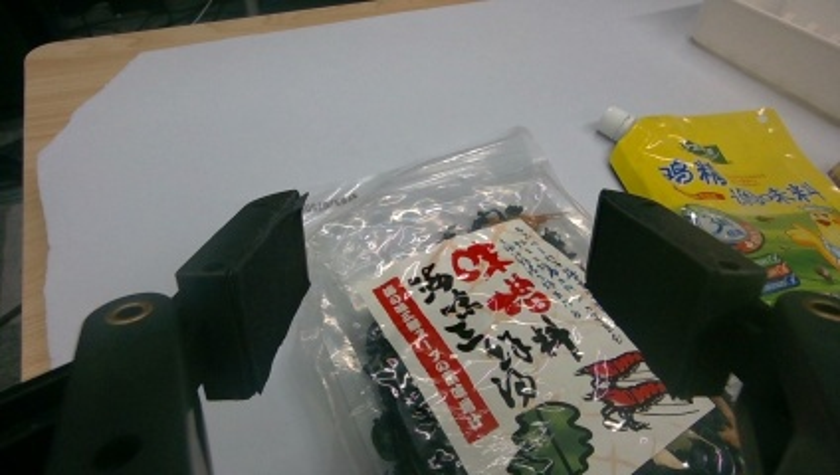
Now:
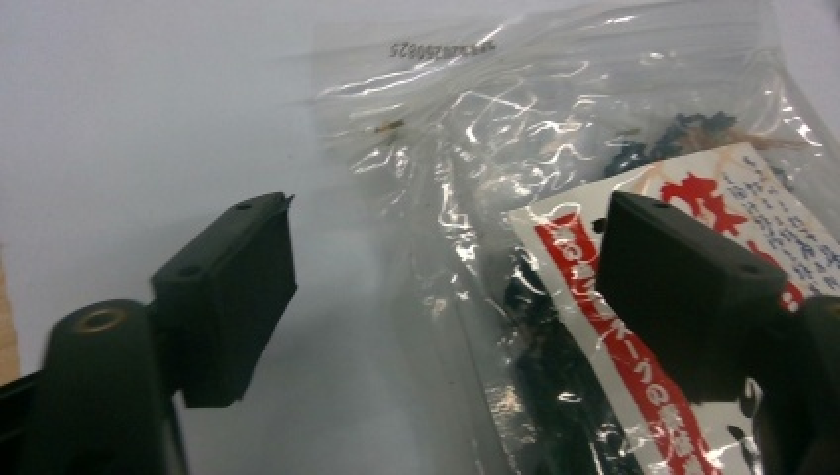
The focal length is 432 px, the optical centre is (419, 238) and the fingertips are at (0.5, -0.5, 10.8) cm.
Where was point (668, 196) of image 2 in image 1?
[457, 258]
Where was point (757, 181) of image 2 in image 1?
[523, 239]
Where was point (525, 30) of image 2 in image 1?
[375, 182]
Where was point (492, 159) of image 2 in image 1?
[343, 258]
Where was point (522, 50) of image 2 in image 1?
[371, 193]
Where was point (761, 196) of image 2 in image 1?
[525, 247]
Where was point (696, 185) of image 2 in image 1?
[478, 247]
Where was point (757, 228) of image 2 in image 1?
[520, 265]
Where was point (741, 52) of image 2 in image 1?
[517, 169]
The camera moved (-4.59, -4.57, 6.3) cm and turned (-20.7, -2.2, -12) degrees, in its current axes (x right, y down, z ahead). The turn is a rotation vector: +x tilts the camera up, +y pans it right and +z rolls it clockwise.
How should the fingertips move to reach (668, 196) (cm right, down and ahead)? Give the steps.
In image 1: (457, 258)
Lens distortion: small
Without the rotation = (457, 258) rotated by (20.7, 2.2, 12) degrees = (488, 108)
Shift in x = 488 - 668 = -180 px
Pixels from centre = 488 - 419 = 69 px
Depth = (focal length · move right - pixels from centre · move ahead) / shift = (432 · (-4.59) - 69 · 6.3) / (-180) = (-1982.88 - 434.7) / (-180) = -2417.58 / (-180) = 13.4 cm
Right of the camera = (x - centre x) · depth / focal length = (668 - 419) · 13.4 / 432 = 7.7 cm
Down from the camera = (y - centre y) · depth / focal length = (196 - 238) · 13.4 / 432 = -1.3 cm
Offset = (right, down, depth) - fingertips = (7.7, -1.3, 13.4) - (0.5, -0.5, 10.8) = (7.2, -0.8, 2.6) cm
Would closing now pinch that exact spot? no
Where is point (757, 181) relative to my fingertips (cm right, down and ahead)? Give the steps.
In image 1: (523, 239)
Lens distortion: small
Without the rotation = (523, 239) rotated by (20.7, 2.2, 12) degrees = (562, 102)
Shift in x = 562 - 757 = -195 px
Pixels from centre = 562 - 419 = 143 px
Depth = (focal length · move right - pixels from centre · move ahead) / shift = (432 · (-4.59) - 143 · 6.3) / (-195) = (-1982.88 - 900.9) / (-195) = -2883.78 / (-195) = 14.8 cm
Right of the camera = (x - centre x) · depth / focal length = (757 - 419) · 14.8 / 432 = 11.6 cm
Down from the camera = (y - centre y) · depth / focal length = (181 - 238) · 14.8 / 432 = -2.0 cm
Offset = (right, down, depth) - fingertips = (11.6, -2.0, 14.8) - (0.5, -0.5, 10.8) = (11.1, -1.5, 4.0) cm
Would closing now pinch that exact spot? no
